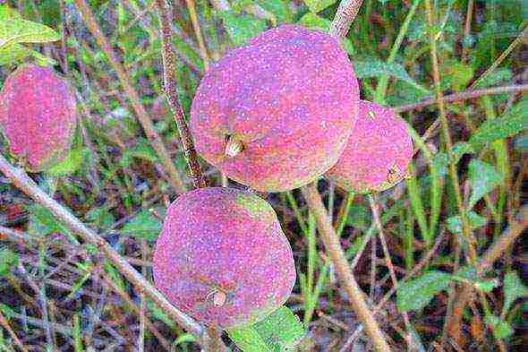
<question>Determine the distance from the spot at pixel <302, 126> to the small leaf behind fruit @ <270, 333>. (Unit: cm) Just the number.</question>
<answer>11.4</answer>
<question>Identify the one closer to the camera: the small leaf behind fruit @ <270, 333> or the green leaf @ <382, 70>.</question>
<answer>small leaf behind fruit</answer>
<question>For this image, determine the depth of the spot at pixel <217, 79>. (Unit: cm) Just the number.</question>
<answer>31.9</answer>
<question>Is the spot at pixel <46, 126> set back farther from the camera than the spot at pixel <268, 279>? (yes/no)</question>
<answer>yes</answer>
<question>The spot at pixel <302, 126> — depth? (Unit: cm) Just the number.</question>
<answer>31.5</answer>
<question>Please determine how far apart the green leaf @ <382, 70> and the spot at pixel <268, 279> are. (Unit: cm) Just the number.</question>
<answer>21.4</answer>
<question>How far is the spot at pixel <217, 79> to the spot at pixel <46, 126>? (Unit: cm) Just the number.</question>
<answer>14.1</answer>
